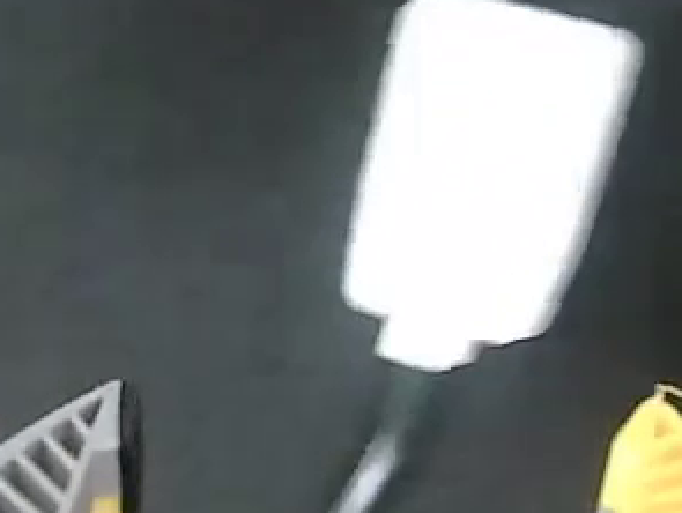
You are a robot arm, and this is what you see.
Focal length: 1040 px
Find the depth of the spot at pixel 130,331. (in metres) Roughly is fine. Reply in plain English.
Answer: The estimated depth of the spot at pixel 130,331 from the camera is 0.21 m.
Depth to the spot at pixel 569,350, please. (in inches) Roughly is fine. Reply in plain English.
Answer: In this image, the depth of the spot at pixel 569,350 is roughly 8 in.
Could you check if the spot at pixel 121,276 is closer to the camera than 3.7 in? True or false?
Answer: False.
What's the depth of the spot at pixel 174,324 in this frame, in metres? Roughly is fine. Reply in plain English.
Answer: The camera sees the spot at pixel 174,324 at a depth of 0.21 m.
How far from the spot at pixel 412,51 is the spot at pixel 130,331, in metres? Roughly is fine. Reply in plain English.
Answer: Measured in 3D, the distance from the spot at pixel 130,331 to the spot at pixel 412,51 is 0.08 m.
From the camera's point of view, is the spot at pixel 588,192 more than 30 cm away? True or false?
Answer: False.
